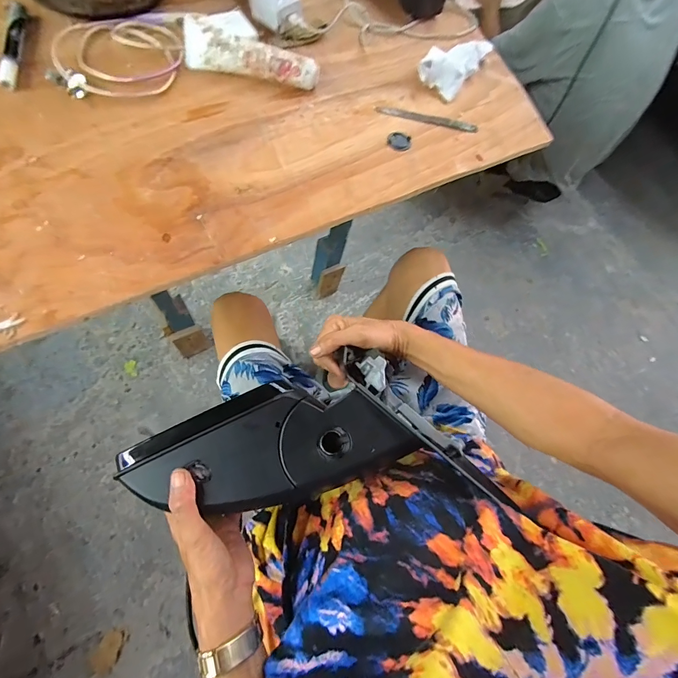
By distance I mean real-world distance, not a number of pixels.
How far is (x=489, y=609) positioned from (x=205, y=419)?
0.272m

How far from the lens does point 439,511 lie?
32.1 cm

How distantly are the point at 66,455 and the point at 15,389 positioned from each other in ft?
0.721

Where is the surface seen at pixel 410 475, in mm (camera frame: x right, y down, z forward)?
(75, 144, 375)

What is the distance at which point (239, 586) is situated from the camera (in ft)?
1.063

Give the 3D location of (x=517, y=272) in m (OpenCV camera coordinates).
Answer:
(0.702, -0.263, 1.401)

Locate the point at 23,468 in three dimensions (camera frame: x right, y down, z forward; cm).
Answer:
(-79.7, 32.6, 89.9)

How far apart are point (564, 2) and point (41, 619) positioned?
1.992 meters

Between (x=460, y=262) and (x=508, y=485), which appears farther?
(x=460, y=262)

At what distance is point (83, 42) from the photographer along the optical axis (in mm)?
433

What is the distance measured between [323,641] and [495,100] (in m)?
0.695

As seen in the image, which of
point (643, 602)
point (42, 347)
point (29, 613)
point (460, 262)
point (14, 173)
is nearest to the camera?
point (643, 602)

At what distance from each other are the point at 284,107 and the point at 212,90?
90mm

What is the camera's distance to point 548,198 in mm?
1299

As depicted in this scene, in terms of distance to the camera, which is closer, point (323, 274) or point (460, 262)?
point (323, 274)

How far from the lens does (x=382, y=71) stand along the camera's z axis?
0.513 meters

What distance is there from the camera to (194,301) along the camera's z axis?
111.4 centimetres

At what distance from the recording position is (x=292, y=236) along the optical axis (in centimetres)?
39.7

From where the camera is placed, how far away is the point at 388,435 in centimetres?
34.9

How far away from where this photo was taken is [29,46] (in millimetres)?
416

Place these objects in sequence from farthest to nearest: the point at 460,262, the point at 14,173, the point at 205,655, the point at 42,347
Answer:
1. the point at 460,262
2. the point at 42,347
3. the point at 14,173
4. the point at 205,655

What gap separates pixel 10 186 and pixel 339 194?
341 millimetres

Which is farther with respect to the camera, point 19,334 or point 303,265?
point 303,265
